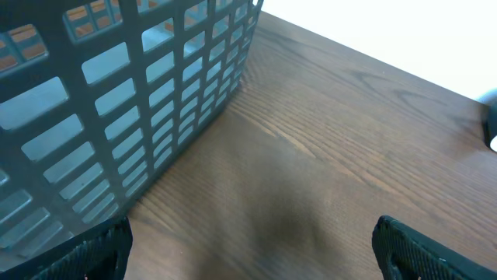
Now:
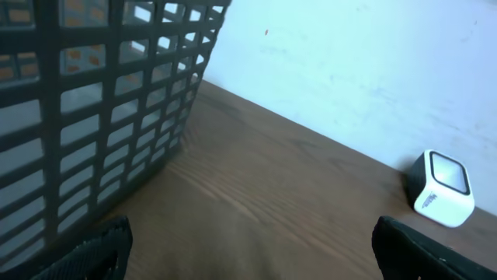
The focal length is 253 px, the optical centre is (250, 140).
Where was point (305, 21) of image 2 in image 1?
out of view
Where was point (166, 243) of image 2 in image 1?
[234, 176]
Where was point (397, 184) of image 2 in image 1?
[474, 118]
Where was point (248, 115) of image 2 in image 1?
[305, 46]
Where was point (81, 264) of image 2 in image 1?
on the gripper
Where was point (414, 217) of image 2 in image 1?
[487, 155]
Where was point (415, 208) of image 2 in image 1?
[492, 146]
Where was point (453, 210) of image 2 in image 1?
out of view
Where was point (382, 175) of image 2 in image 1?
[456, 108]
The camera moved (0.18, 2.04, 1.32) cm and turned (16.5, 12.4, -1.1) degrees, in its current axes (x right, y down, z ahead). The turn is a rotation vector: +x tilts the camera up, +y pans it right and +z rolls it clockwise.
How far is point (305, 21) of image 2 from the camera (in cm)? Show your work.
Same point in image 1: out of view, so can't triangulate
Depth by eye ~ 52.7 cm
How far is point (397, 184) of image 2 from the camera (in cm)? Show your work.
Same point in image 1: (474, 118)
Lens distortion: small
Corrected for the turn = (474, 118) rotated by (-16.5, -12.4, 1.1) degrees = (393, 193)
Shift in y = 193 - 184 = 9 px, too small to triangulate
Depth by eye ~ 52.3 cm
